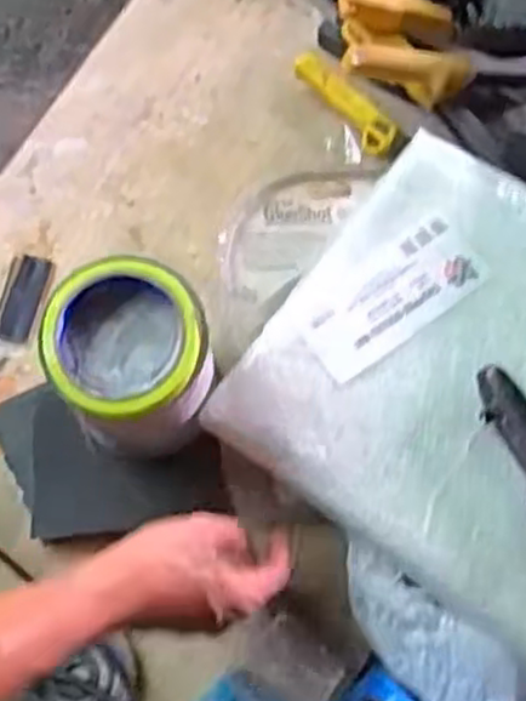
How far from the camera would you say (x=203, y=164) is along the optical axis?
28.82 inches

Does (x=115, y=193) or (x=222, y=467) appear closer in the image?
(x=222, y=467)

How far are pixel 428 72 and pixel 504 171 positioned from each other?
0.318ft

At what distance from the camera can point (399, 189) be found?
25.67 inches

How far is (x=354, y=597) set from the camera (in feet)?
1.920

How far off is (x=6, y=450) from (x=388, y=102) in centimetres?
41.7

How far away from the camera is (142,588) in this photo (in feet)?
1.531

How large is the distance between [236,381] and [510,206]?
0.779 ft

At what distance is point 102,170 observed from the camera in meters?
0.724

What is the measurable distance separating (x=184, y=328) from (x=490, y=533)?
0.779 feet

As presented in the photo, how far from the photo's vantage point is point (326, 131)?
0.725 metres

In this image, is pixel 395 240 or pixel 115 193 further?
pixel 115 193

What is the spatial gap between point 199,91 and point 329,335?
0.878 ft

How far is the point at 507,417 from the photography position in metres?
0.583

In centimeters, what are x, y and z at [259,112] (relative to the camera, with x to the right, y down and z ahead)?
(-0.3, -19.4, 73.6)

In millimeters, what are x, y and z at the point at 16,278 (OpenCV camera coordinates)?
(-195, -55, 692)

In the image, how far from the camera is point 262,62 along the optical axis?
74.3 cm

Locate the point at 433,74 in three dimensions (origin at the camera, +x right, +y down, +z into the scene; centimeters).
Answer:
(12.8, -20.6, 67.9)

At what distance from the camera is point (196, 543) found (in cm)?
49.6
